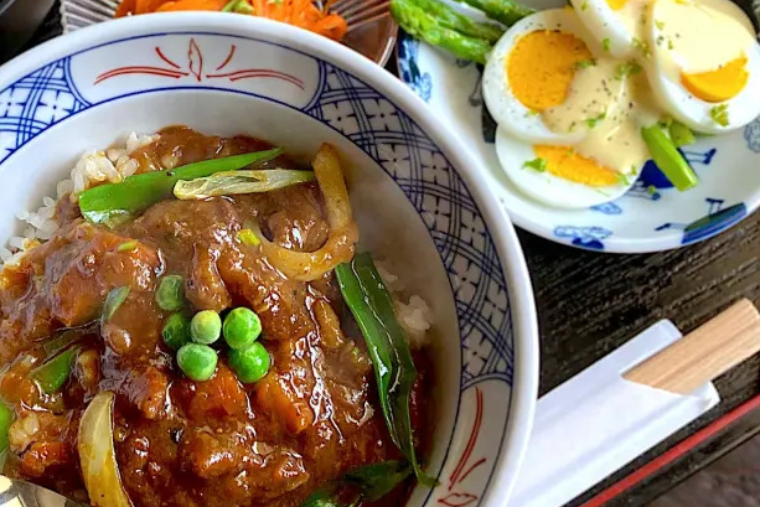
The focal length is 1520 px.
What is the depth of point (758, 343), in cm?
36.3
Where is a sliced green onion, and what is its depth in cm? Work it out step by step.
Pixel: (154, 187)
Opposite edges: (82, 212), (280, 148)
Size in the image = sqrt((280 - 82)**2 + (212 - 148)**2) = 208 px
True size ~ 4.7 cm
Distance = focal length * true size / size in the image = 1520 * 4.7 / 208 = 34.3 cm
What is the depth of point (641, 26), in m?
0.39
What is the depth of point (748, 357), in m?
0.37
